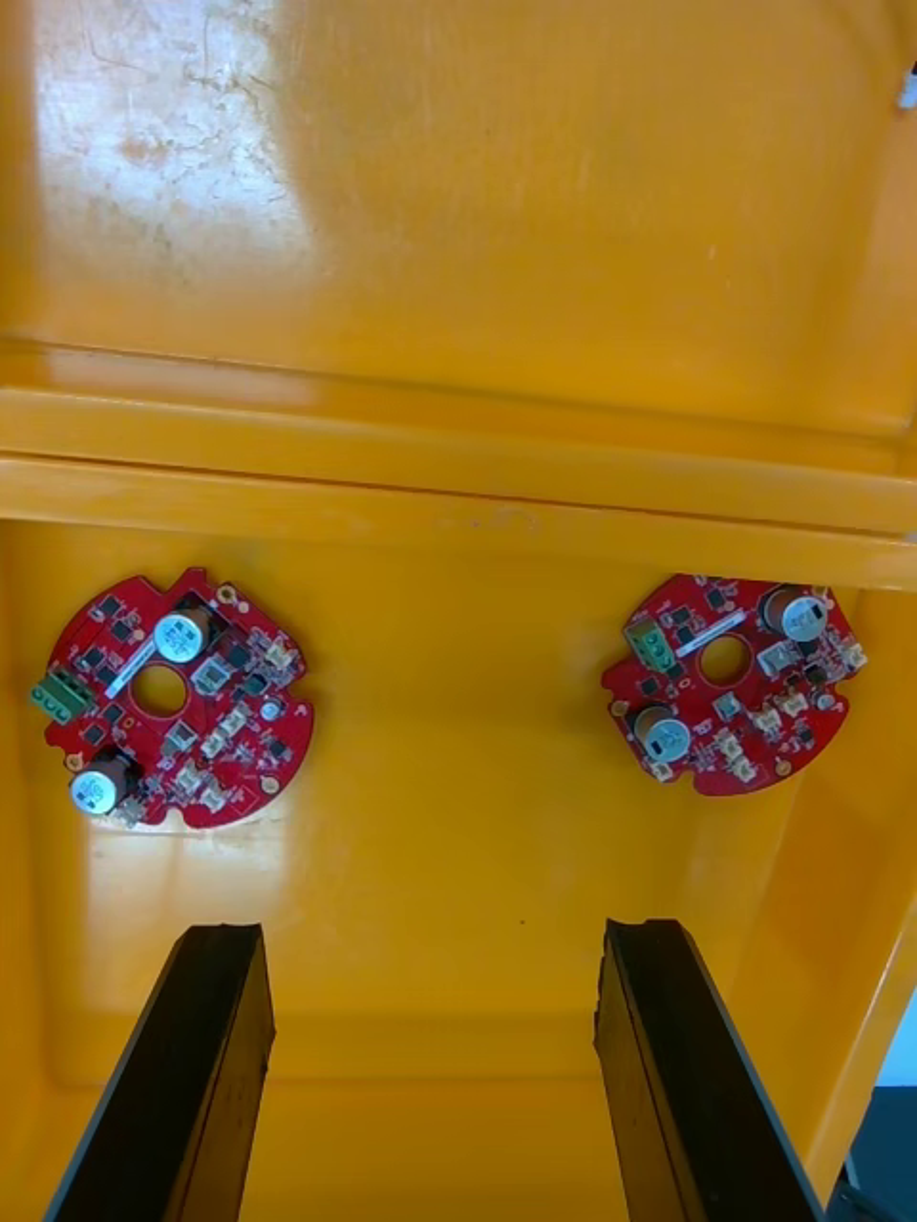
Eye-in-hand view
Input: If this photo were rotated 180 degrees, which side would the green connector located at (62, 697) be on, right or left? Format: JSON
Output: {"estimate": "right"}
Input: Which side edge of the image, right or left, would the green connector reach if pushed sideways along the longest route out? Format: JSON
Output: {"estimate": "right"}
